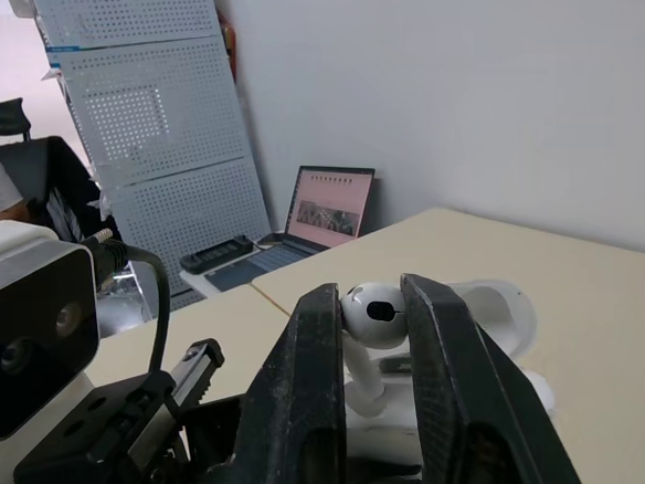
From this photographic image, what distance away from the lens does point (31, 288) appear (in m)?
0.108

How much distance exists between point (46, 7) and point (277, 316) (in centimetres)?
102.6

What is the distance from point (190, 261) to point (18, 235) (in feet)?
3.374

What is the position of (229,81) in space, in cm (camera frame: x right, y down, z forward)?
(-27.3, -47.1, 128.3)

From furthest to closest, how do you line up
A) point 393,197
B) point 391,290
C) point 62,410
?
point 393,197, point 62,410, point 391,290

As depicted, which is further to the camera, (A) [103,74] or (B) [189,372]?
(A) [103,74]

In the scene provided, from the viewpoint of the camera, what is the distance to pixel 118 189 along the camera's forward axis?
1.216m

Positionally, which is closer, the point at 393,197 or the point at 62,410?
the point at 62,410

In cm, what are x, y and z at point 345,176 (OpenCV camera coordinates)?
(5.1, -14.8, 98.1)

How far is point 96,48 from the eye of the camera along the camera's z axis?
1120 mm

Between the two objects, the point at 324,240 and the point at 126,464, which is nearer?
the point at 126,464

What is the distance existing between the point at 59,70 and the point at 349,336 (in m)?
1.288

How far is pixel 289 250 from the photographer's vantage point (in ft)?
3.550

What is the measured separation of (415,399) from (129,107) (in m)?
1.291

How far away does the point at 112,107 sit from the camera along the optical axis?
1.166 meters

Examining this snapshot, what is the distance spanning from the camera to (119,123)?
3.878 ft

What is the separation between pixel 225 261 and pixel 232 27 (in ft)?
2.215

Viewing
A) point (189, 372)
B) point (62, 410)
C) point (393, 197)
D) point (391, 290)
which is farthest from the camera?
point (393, 197)

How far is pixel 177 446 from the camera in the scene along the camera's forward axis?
144mm

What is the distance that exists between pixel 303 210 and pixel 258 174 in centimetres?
36.3

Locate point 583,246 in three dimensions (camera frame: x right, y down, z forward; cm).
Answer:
(35.8, 0.7, 57.8)

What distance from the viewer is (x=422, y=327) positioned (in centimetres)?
7.9

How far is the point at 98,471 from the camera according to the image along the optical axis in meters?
0.112
